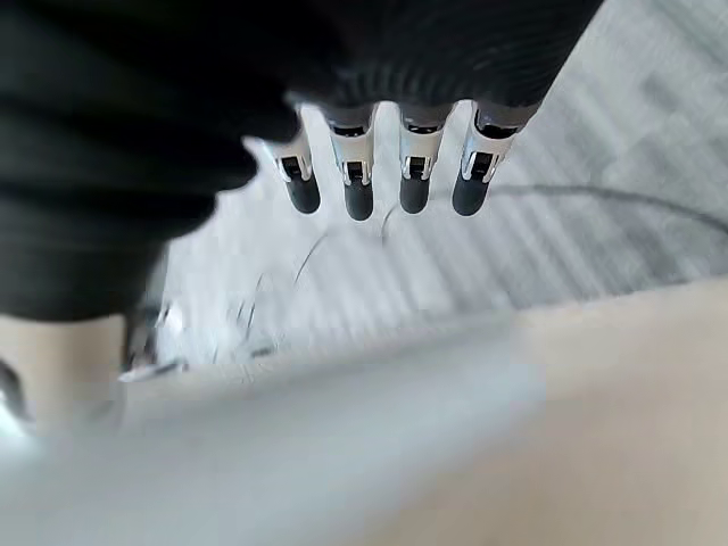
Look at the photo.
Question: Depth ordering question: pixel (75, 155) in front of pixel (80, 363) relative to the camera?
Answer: yes

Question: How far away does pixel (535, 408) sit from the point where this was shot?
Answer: 0.188 m

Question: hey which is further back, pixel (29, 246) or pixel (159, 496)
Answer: pixel (159, 496)

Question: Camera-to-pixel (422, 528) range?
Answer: 0.150 m

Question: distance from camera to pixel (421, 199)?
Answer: 0.146 m

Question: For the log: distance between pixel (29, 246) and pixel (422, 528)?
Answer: 0.165 m

